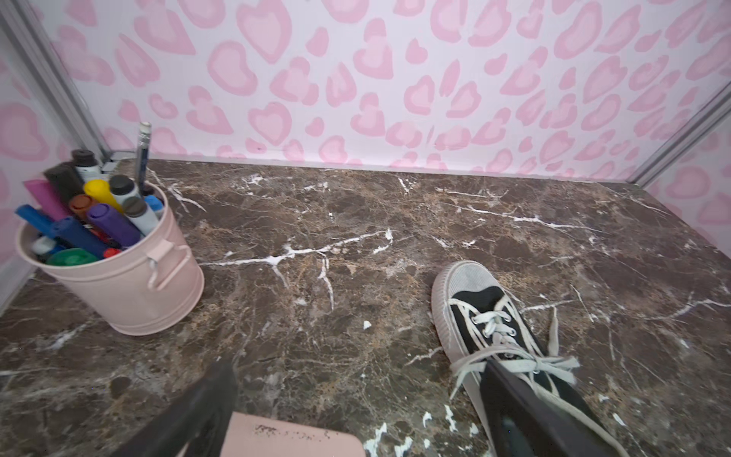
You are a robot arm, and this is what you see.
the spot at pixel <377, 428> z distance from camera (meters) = 0.240
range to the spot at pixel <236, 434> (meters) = 0.198
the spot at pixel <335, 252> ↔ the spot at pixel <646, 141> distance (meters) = 0.771
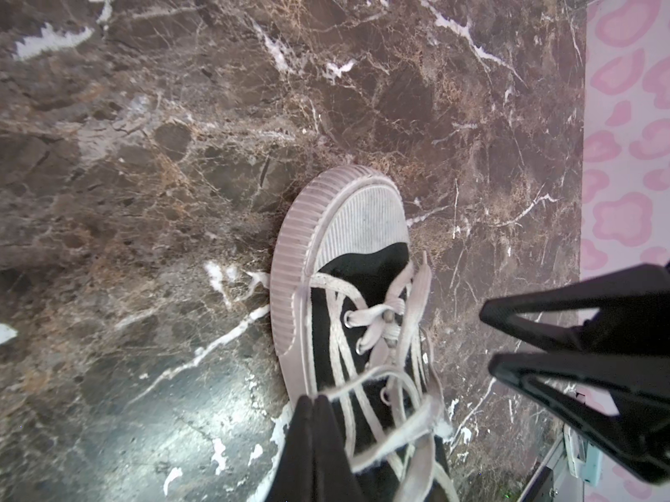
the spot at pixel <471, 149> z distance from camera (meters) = 0.304
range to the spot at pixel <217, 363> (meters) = 0.151
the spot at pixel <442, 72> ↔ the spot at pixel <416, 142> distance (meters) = 0.073
